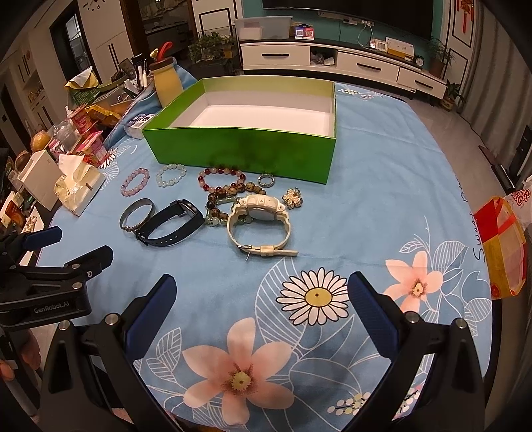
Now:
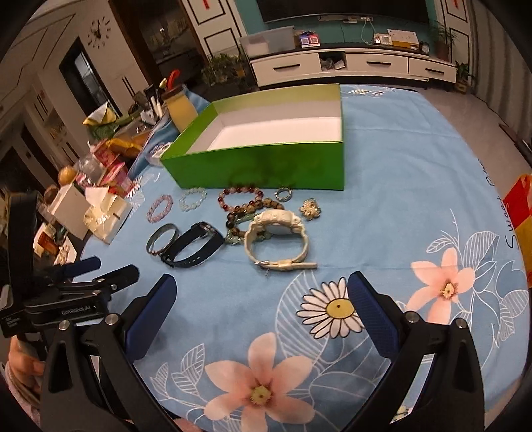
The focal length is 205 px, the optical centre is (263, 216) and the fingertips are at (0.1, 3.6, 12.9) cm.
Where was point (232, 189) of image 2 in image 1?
[213, 169]
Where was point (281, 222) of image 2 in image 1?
[266, 207]
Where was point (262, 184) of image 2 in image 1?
[244, 168]
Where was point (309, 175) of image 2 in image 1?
[293, 165]
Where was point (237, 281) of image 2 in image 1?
[216, 264]
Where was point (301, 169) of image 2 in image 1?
[285, 158]
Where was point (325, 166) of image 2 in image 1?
[310, 159]
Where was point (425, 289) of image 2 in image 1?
[397, 286]
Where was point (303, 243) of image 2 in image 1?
[285, 231]
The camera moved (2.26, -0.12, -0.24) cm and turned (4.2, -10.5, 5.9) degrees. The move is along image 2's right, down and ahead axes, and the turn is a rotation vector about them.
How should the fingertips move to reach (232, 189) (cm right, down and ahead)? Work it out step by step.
Same point in image 1: (213, 169)
Lens distortion: small
Without the rotation = (213, 169) rotated by (-4.2, 10.5, -5.9) degrees = (248, 189)
Parallax in x = 248 - 232 = 16 px
Pixels from centre = 248 - 263 = -15 px
Depth = (focal length * move right - pixels from centre * move ahead) / parallax = (205 * 2.26 - (-15) * (-0.24)) / 16 = (463.3 - 3.6) / 16 = 459.7 / 16 = 28.7 cm
Right of the camera = (x - centre x) * depth / focal length = (232 - 263) * 28.7 / 205 = -4.3 cm
Down from the camera = (y - centre y) * depth / focal length = (189 - 216) * 28.7 / 205 = -3.8 cm
Offset = (right, down, depth) - fingertips = (-4.3, -3.8, 28.7) - (0.1, 3.6, 12.9) = (-4.4, -7.4, 15.8) cm
Is that point where the fingertips would close? no
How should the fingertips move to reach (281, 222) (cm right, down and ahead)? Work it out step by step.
Same point in image 1: (266, 207)
Lens distortion: small
Without the rotation = (266, 207) rotated by (-4.2, 10.5, -5.9) degrees = (304, 220)
Parallax in x = 304 - 281 = 23 px
Pixels from centre = 304 - 263 = 41 px
Depth = (focal length * move right - pixels from centre * move ahead) / parallax = (205 * 2.26 - 41 * (-0.24)) / 23 = (463.3 - (-9.84)) / 23 = 473.14 / 23 = 20.6 cm
Right of the camera = (x - centre x) * depth / focal length = (281 - 263) * 20.6 / 205 = 1.8 cm
Down from the camera = (y - centre y) * depth / focal length = (222 - 216) * 20.6 / 205 = 0.6 cm
Offset = (right, down, depth) - fingertips = (1.8, 0.6, 20.6) - (0.1, 3.6, 12.9) = (1.7, -3.0, 7.7) cm
Is that point where the fingertips would close? no
